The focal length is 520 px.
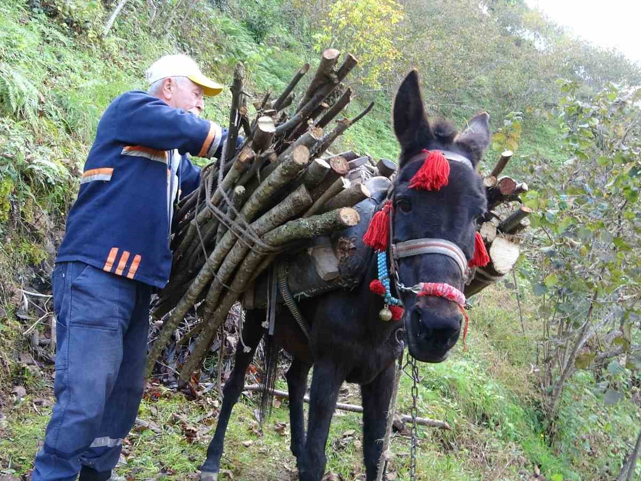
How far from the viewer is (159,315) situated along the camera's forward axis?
12.9 feet

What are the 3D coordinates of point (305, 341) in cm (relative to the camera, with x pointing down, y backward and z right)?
(66, -344, -10)

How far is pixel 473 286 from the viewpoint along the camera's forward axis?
3091 millimetres

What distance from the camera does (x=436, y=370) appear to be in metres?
6.19

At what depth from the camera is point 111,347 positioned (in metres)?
2.90

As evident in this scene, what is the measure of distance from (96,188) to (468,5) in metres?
21.1

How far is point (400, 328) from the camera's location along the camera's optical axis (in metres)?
2.84

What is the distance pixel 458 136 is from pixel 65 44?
6546mm

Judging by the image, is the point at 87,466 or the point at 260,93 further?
the point at 260,93

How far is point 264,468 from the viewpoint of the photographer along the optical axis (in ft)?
14.6

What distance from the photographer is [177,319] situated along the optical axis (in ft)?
11.7

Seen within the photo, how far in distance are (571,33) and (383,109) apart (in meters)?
18.7

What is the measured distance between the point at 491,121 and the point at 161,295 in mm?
16368

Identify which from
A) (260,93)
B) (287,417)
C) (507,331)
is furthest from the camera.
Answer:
(260,93)

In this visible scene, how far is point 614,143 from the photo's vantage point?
4.83m

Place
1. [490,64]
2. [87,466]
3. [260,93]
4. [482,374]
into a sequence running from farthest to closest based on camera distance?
1. [490,64]
2. [260,93]
3. [482,374]
4. [87,466]

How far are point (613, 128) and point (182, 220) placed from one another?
3928mm

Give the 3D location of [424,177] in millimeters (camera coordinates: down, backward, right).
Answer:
(-286, -2360, 474)

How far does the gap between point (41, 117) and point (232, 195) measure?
3.57 meters

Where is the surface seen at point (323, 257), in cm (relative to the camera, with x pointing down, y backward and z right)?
(9, -274, 2)

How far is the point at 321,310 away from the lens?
2.97 metres

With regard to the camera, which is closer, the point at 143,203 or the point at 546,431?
the point at 143,203

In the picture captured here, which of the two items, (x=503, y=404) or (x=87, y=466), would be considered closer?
(x=87, y=466)
